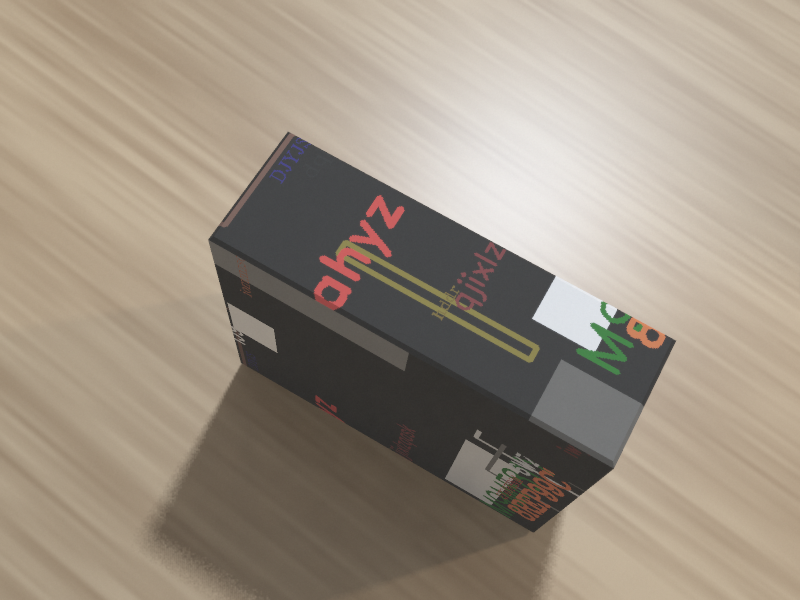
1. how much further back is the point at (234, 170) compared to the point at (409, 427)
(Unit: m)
Approximately 0.052 m.
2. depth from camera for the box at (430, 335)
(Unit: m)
About 0.170 m from the camera.
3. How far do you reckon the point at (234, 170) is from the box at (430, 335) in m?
0.112 m
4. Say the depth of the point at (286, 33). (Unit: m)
0.279 m or so.
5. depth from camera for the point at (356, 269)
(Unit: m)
Looks like 0.174 m.
